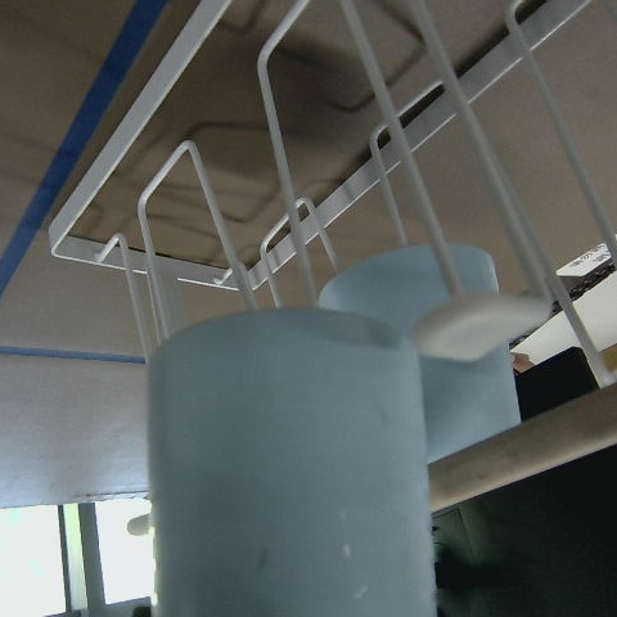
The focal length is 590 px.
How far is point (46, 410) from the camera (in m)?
0.49
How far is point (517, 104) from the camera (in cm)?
29.5
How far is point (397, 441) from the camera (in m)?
0.12
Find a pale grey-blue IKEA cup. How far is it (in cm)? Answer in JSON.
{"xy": [291, 494], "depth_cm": 11.3}
